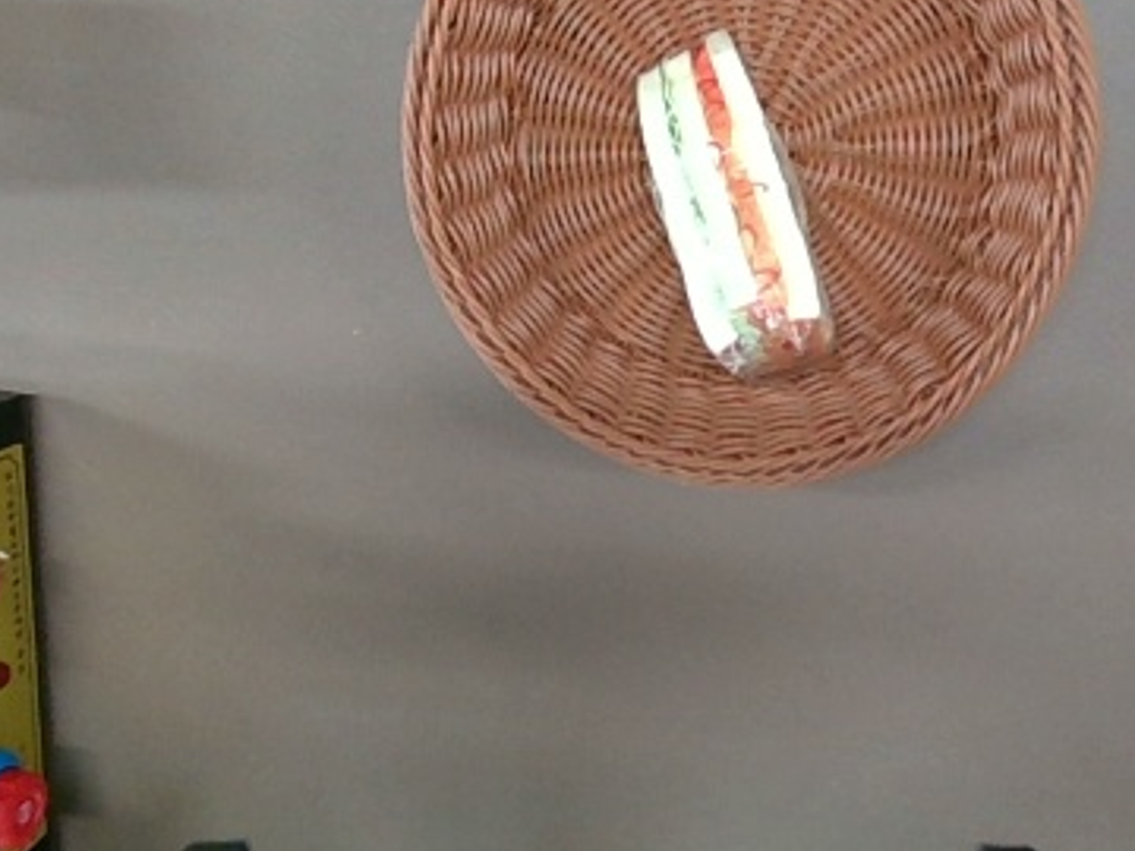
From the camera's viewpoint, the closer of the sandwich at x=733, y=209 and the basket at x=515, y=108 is the sandwich.
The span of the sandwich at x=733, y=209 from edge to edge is 0.053 metres.
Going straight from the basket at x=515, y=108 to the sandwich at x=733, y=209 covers 0.137 metres.
